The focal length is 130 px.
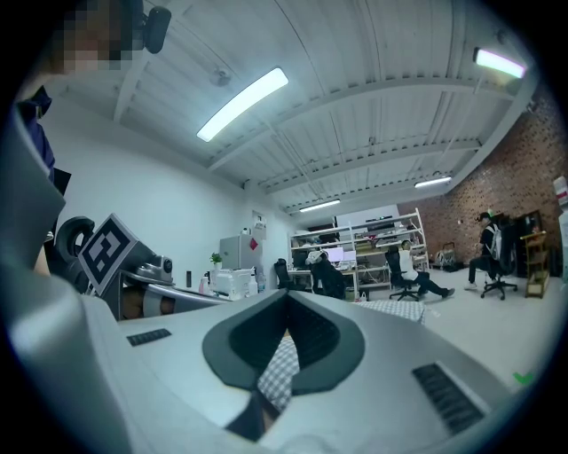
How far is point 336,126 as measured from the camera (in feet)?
5.320

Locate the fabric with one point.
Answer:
(279, 372)

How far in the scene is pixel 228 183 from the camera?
2.483 metres

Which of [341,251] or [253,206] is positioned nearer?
[253,206]

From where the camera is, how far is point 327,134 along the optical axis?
1778 millimetres

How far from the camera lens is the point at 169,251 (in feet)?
4.533

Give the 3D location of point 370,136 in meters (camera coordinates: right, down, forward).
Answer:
(1.382, -1.505, 1.730)

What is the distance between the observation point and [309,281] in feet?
11.587

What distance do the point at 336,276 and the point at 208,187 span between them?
2739 millimetres

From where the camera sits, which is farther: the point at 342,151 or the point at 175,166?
the point at 342,151

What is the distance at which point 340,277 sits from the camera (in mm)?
2201

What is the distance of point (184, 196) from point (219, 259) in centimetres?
114.8

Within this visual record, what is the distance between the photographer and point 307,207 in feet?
12.198

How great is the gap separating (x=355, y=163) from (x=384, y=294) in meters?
2.939

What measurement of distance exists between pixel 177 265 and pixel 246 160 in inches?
80.78

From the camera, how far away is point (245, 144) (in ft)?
5.401

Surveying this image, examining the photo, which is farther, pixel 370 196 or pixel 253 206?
pixel 370 196

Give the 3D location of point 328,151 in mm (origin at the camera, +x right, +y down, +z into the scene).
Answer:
(751, -1362, 2140)
